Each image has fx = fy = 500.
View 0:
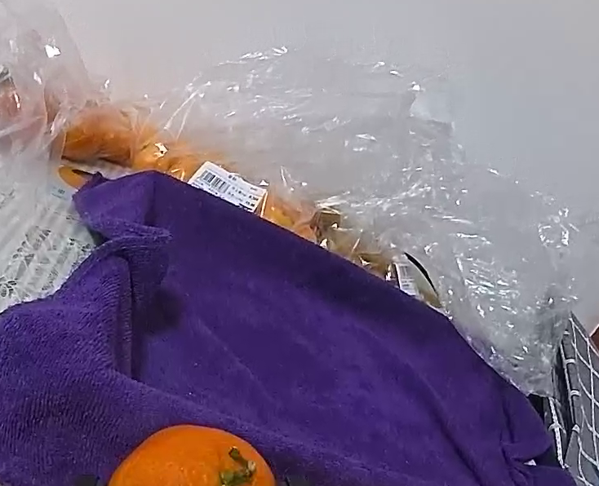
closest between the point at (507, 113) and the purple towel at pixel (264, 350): the purple towel at pixel (264, 350)
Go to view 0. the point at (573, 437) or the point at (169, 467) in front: the point at (169, 467)
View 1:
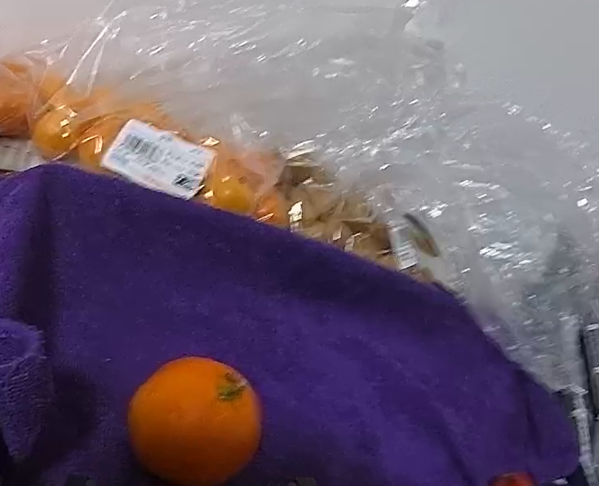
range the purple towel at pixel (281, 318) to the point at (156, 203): 8.6 cm
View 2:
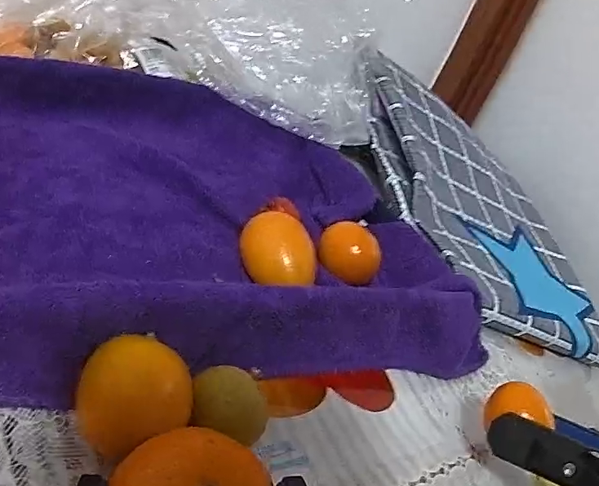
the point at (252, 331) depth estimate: 16.1 cm
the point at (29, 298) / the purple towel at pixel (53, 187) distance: 11.6 cm
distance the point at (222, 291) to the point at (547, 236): 45.1 cm
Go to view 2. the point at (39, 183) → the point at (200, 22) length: 20.4 cm
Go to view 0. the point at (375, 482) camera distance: 17.2 cm
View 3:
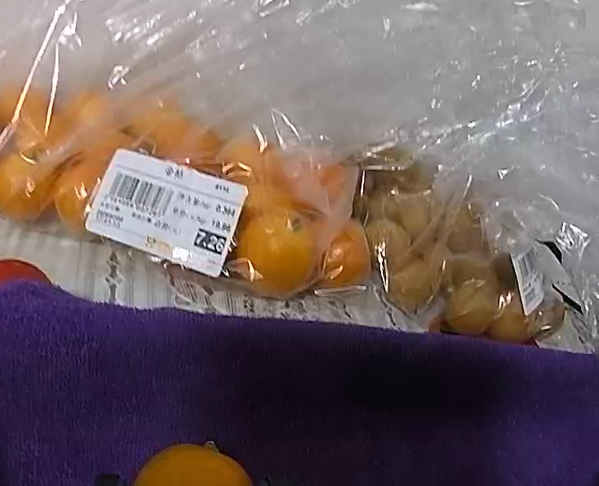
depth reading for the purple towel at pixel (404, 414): 17.0 cm
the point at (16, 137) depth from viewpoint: 18.5 cm
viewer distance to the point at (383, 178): 24.0 cm
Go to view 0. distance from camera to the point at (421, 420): 30.0 cm
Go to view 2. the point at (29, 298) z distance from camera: 11.2 cm
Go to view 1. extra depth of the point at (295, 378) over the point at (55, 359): 6.6 cm
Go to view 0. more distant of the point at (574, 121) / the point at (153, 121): the point at (574, 121)
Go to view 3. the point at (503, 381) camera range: 18.3 cm
